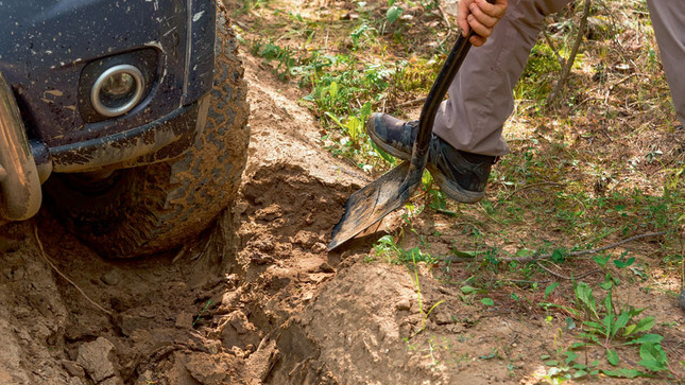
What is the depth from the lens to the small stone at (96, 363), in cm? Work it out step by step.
Edge pixels: (89, 341), (106, 379)
True size across the line of sight ≈ 13.1 cm
Apparent size = sqrt((106 - 89)^2 + (379 - 341)^2) = 42 px
Focal length ≈ 820 px
Distance = focal length * true size / apparent size = 820 * 13.1 / 42 = 255.8 cm
